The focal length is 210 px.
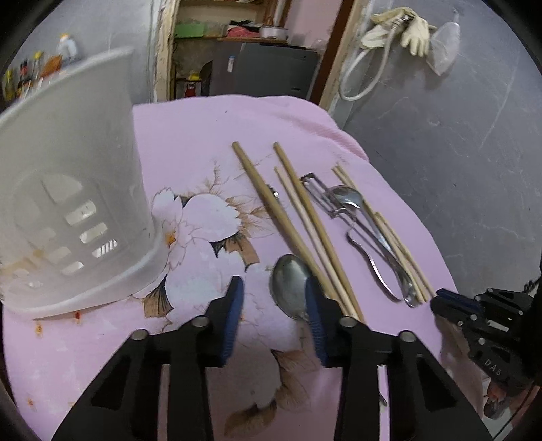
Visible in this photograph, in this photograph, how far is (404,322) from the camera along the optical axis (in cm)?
13.4

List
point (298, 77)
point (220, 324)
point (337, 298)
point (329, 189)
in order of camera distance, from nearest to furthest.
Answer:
point (220, 324), point (337, 298), point (329, 189), point (298, 77)

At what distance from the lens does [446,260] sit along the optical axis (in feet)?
1.825

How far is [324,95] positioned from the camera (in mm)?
794

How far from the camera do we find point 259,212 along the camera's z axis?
0.582 feet

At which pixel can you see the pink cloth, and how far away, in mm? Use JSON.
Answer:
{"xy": [190, 142], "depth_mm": 215}

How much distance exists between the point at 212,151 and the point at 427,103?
2.517 ft

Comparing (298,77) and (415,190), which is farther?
(298,77)

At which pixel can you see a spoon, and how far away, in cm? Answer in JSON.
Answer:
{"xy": [288, 285], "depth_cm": 12.8}

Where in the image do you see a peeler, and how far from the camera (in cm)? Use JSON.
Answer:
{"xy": [325, 200], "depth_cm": 19.9}

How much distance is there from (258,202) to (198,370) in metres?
0.150

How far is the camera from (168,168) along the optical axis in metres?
0.183

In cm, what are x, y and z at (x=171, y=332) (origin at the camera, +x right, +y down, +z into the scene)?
(-4.2, 4.3, 7.2)

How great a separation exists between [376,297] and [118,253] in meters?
0.180

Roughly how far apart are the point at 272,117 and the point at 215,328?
0.307 m

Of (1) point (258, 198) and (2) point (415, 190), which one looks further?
(2) point (415, 190)

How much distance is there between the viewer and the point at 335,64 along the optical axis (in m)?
0.663

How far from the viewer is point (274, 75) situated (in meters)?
0.915

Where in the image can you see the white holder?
(78, 190)

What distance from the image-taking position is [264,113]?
0.972 ft

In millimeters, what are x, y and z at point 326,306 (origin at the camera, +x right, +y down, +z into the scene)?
(24, 35, 88)
